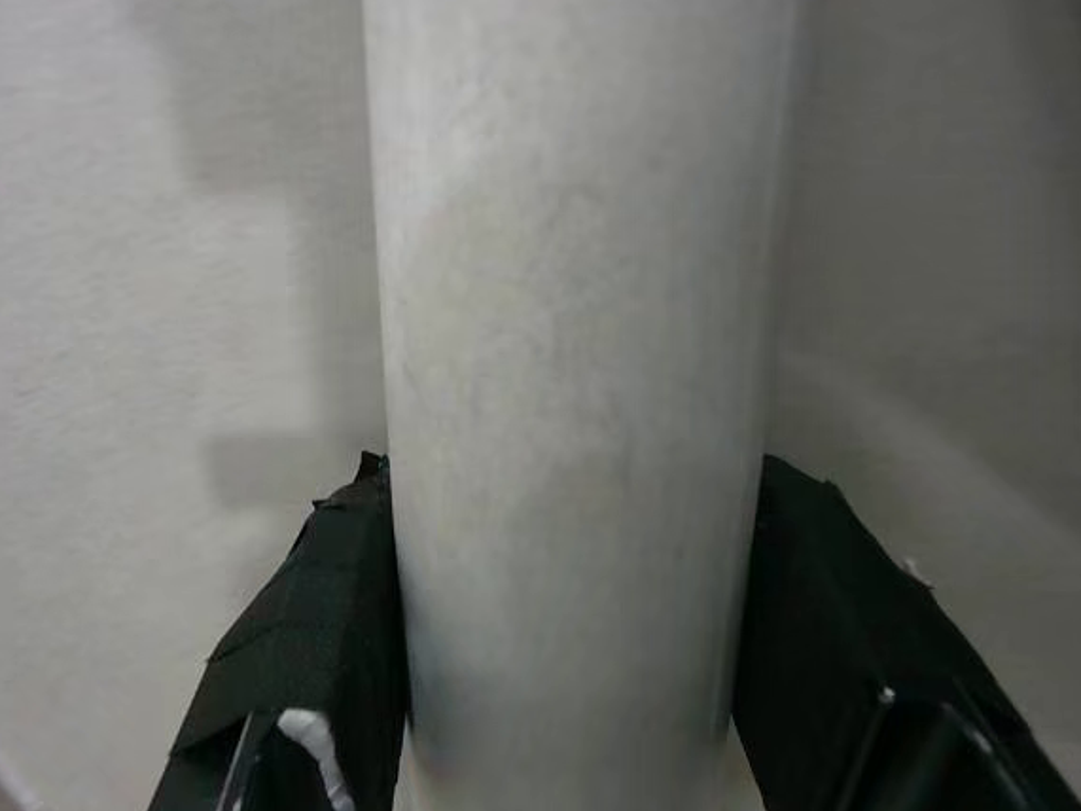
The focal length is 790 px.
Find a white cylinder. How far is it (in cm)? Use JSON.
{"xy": [576, 105], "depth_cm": 5.9}
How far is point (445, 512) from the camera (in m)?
0.07
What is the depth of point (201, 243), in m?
0.10
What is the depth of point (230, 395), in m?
0.10
